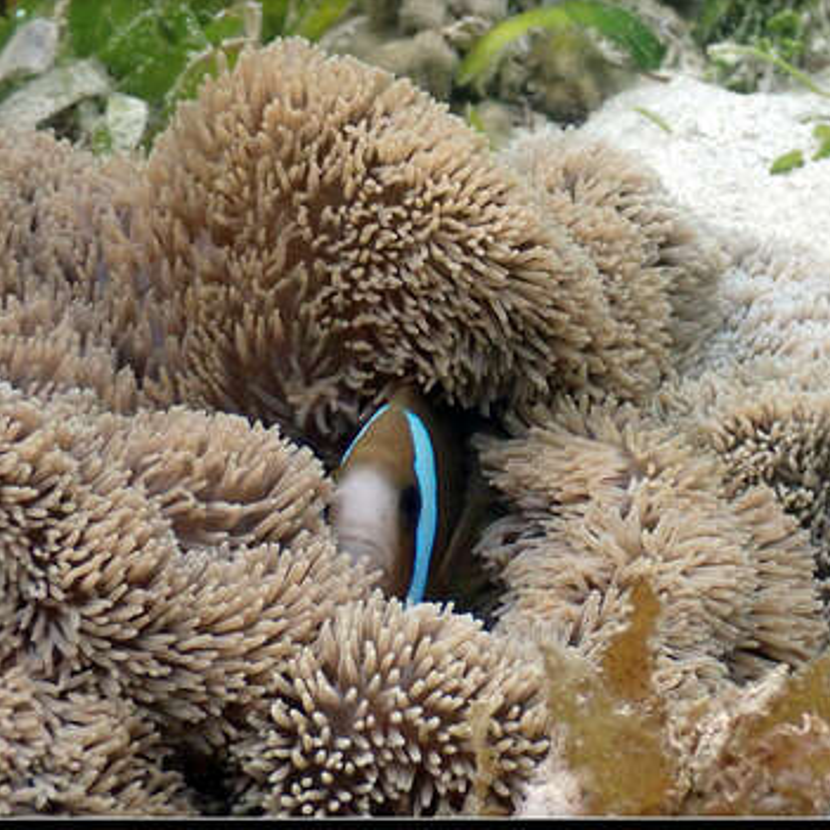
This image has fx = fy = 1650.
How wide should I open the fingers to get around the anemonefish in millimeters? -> roughly 31 mm
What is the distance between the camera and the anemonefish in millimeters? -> roughly 380 mm
